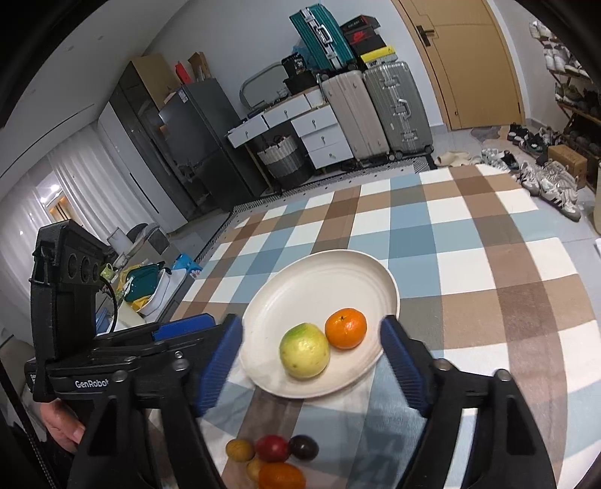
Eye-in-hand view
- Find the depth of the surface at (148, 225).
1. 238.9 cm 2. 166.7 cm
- 2
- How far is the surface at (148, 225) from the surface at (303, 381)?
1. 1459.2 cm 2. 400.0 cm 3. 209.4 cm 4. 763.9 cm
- 3
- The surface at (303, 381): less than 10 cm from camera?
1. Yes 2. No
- 2
